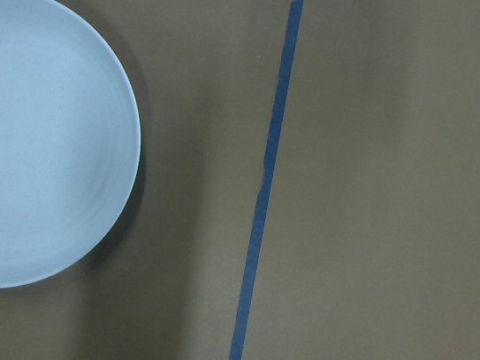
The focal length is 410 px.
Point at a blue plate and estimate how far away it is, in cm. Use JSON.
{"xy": [41, 134], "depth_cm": 33.1}
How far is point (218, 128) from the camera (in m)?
0.34
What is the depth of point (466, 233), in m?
0.34
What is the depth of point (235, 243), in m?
0.34
